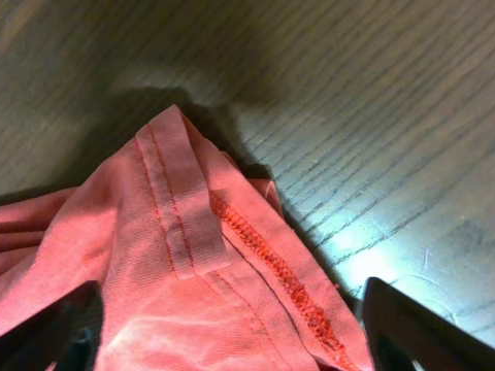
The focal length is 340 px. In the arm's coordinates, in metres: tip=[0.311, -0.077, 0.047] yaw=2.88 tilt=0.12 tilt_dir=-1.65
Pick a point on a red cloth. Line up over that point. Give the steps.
Red cloth: at (167, 230)
Where the gripper would land: (232, 242)
Gap right in the picture ≈ -0.020 m
Gap up in the picture ≈ 0.013 m
Picture right, in the arm's axes = (cos(yaw), sin(yaw)) = (cos(2.88), sin(2.88)) = (-0.966, 0.259)
Picture up, in the arm's axes = (-sin(yaw), cos(yaw)) = (-0.259, -0.966)
Move = gap right × picture right + gap up × picture up = -0.020 × (-0.966, 0.259) + 0.013 × (-0.259, -0.966) = (0.016, -0.018) m
New position = tip + move = (0.311, -0.077) + (0.016, -0.018) = (0.327, -0.095) m
Length of the move = √(0.016² + (-0.018)²) = 0.024 m
Lined up before moving (within 0.02 m)? 0.024 ≥ 0.02, so no
